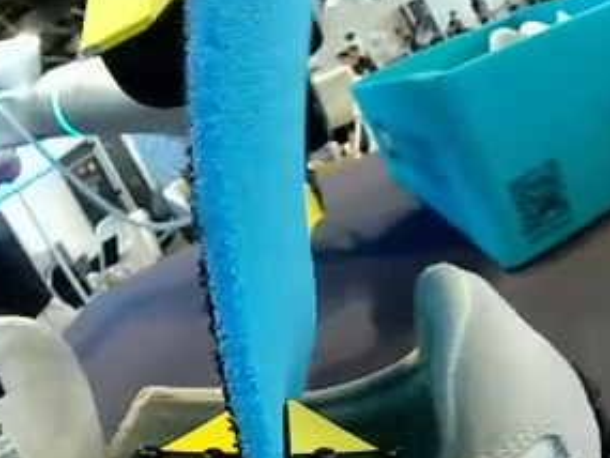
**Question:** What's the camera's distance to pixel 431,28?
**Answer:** 656.2 cm

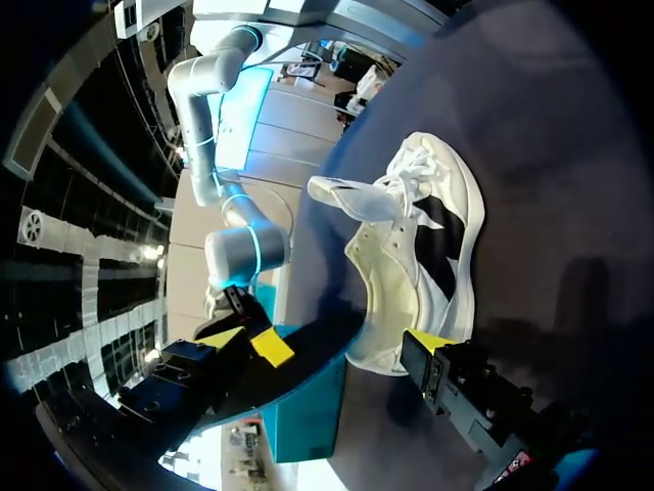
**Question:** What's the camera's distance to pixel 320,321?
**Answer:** 21.4 cm

